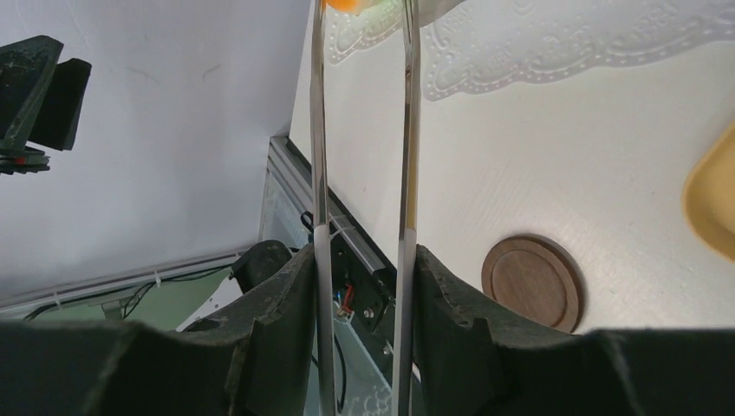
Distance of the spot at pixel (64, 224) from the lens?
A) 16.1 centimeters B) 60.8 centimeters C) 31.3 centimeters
B)
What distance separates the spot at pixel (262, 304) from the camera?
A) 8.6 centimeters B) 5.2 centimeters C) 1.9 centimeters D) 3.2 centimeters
A)
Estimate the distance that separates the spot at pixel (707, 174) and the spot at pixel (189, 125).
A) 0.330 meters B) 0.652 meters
B)
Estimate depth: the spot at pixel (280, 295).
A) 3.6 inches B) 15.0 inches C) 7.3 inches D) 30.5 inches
A)
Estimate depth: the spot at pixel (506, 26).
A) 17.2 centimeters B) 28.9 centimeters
B)
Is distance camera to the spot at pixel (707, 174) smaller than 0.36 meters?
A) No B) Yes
B)
